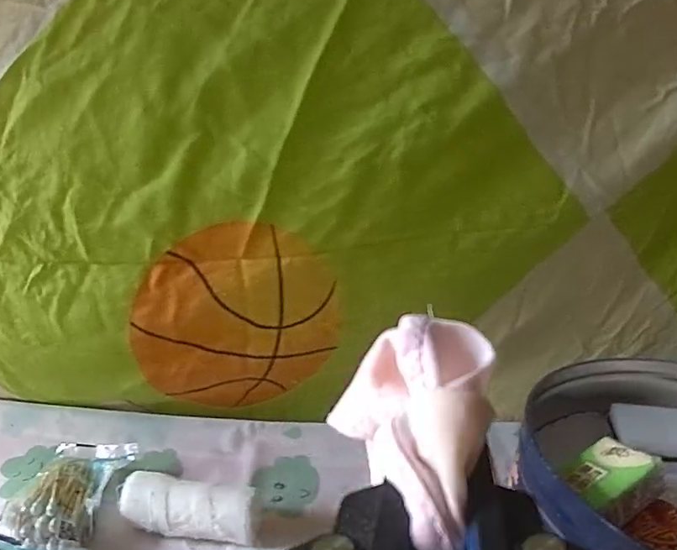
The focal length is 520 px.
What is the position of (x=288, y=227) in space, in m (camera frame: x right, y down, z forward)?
(-0.031, -0.029, 0.317)

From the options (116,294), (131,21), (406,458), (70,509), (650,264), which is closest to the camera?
(406,458)

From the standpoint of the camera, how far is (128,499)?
0.25m

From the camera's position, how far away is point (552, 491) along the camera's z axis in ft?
0.68

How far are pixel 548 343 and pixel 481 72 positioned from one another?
0.22 meters

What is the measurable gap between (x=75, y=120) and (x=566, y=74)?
0.32m

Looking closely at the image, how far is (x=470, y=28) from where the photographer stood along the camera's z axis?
28.8cm

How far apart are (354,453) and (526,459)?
0.14m

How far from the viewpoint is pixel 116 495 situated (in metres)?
0.26

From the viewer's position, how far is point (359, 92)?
297 millimetres

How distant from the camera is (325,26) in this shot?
285mm

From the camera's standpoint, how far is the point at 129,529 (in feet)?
0.82

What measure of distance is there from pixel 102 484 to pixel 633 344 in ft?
1.36

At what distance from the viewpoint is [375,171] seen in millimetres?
309

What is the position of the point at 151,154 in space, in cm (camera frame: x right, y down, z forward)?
(-11.8, -7.5, 30.1)

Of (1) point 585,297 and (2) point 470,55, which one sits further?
(1) point 585,297

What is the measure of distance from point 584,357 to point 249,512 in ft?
0.96

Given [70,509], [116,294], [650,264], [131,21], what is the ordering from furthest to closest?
[650,264]
[116,294]
[131,21]
[70,509]

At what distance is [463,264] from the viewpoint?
33.9cm

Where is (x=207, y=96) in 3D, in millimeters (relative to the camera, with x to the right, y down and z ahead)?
(-83, -108, 294)

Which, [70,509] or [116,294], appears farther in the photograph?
[116,294]

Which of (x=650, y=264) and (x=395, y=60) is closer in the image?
(x=395, y=60)

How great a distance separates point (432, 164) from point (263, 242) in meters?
0.12
